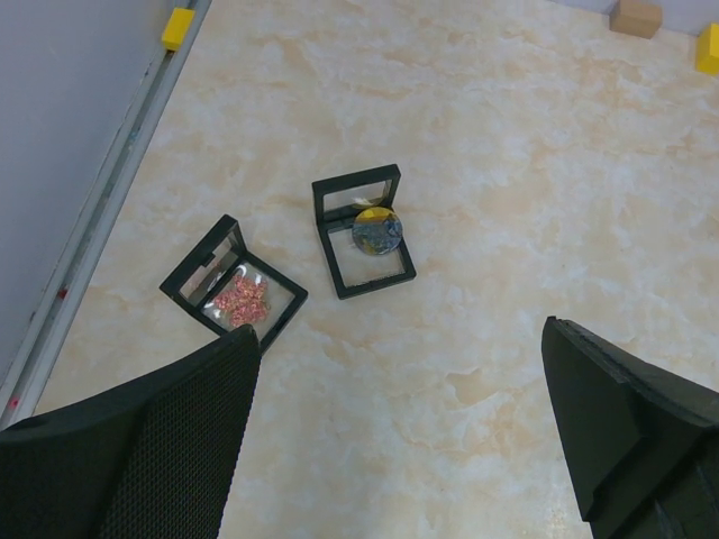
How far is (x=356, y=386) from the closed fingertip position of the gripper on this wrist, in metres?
0.256

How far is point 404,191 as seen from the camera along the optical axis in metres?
0.456

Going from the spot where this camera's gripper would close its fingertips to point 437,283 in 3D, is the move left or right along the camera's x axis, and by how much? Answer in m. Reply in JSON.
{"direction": "right", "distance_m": 0.055}

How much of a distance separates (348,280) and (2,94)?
0.951 ft

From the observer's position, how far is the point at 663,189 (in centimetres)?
46.4

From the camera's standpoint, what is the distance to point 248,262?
0.419 metres

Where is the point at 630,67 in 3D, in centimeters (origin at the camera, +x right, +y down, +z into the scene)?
(30.6, -22.8, 51.7)

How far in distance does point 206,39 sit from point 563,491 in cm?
53.8

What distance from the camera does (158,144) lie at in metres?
0.467

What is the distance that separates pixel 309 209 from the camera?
447mm

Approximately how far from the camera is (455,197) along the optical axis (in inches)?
17.92

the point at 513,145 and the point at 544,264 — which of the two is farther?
the point at 513,145

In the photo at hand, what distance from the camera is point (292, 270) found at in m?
0.426

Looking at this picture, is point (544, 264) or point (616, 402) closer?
point (616, 402)

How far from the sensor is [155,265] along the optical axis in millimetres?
425

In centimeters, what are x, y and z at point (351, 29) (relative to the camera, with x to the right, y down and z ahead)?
(-0.8, -25.8, 52.2)

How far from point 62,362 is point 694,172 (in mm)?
609

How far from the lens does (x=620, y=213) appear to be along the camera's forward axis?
1.484ft

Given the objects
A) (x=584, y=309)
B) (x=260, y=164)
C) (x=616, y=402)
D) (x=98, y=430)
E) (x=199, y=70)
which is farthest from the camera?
(x=199, y=70)

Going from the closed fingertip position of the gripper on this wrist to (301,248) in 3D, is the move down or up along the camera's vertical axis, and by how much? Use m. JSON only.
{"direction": "up", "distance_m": 0.038}

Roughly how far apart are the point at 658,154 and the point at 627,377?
18.98 inches

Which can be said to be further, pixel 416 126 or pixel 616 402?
pixel 416 126

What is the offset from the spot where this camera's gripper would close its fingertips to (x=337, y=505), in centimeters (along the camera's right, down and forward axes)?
(-3.0, 15.7, 21.5)

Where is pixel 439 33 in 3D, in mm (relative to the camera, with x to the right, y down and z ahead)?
(89, -260, 525)

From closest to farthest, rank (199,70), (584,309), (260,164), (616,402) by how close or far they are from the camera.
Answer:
(616,402), (584,309), (260,164), (199,70)

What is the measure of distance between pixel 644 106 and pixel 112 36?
0.546m

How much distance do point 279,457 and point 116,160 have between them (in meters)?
0.315
